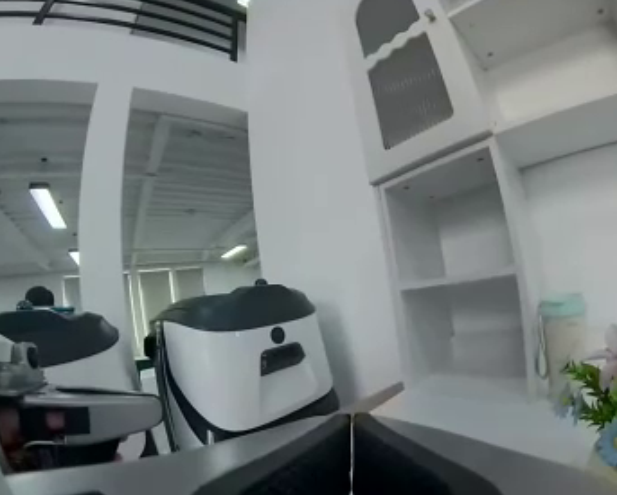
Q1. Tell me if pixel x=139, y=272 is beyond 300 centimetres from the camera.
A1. Yes

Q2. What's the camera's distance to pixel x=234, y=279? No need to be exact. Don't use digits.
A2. Five hundred twenty-one centimetres

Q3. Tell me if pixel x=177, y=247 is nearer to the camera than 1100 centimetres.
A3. Yes

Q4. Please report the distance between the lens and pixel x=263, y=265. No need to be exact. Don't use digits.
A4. One hundred sixty-seven centimetres

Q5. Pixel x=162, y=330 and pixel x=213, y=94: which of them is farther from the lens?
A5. Pixel x=213, y=94

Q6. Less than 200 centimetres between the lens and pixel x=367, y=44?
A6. Yes

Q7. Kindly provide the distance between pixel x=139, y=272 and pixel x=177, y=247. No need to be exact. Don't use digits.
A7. Eighty-seven centimetres

